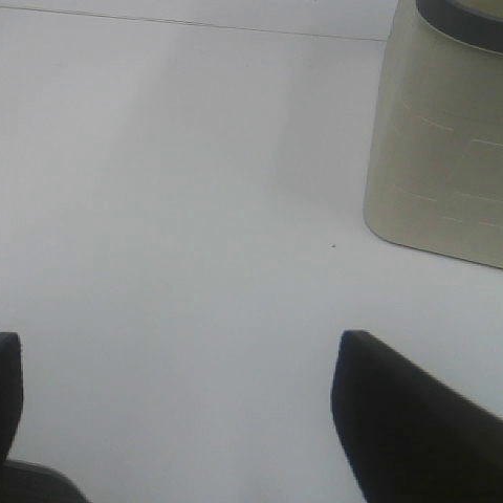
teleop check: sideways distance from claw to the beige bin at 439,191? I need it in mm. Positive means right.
205
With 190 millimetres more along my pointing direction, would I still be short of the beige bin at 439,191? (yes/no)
Yes
